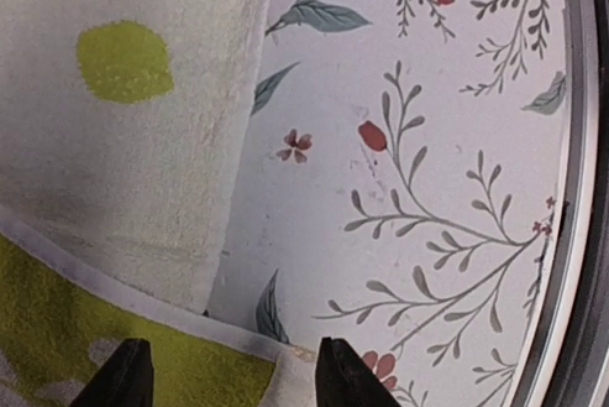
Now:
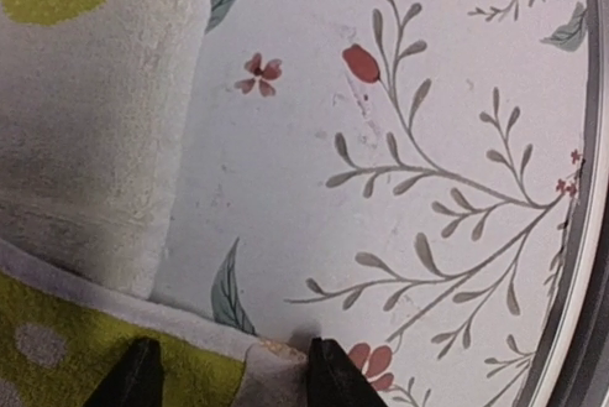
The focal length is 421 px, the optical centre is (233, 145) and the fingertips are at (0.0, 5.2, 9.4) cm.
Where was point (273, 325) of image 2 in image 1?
[303, 335]
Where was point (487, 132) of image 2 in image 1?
[472, 186]
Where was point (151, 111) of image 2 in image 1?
[208, 176]
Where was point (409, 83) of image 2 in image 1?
[409, 150]
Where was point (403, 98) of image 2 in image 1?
[404, 162]
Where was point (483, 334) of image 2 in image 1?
[471, 347]
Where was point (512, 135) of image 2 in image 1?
[493, 187]
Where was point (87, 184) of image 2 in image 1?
[157, 229]
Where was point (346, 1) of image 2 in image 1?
[361, 86]
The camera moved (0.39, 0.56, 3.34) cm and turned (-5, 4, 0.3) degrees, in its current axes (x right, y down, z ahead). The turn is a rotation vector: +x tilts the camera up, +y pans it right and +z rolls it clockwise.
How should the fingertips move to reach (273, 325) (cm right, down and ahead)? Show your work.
Match in image 1: (303, 335)
Lens distortion: too large to triangulate
Depth ≈ 9.6 cm
Right of the camera ≈ 1.0 cm
Down from the camera ≈ 4.4 cm
Offset = (right, down, depth) − fingertips = (1.0, 4.4, 9.6) − (0.0, 5.2, 9.4) = (1.0, -0.8, 0.2) cm
Between the fingers? maybe
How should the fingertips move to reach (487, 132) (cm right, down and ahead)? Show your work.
Match in image 1: (472, 186)
Lens distortion: noticeable, but triangulation still works here
Corrected for the turn = (472, 186) rotated by (5, -4, -0.3) degrees = (434, 147)
Disparity in x = 434 − 487 = -53 px
Pixels from centre = 434 − 233 = 201 px
Depth = (focal length × move right − pixels from centre × move ahead) / disparity = (421 × 0.39 − 201 × 3.34) / (-53) = (164.19 − 671.34) / (-53) = -507.15 / (-53) = 9.6 cm
Right of the camera ≈ 6.6 cm
Down from the camera ≈ -0.3 cm
Offset = (right, down, depth) − fingertips = (6.6, -0.3, 9.6) − (0.0, 5.2, 9.4) = (6.6, -5.5, 0.2) cm
Between the fingers? no
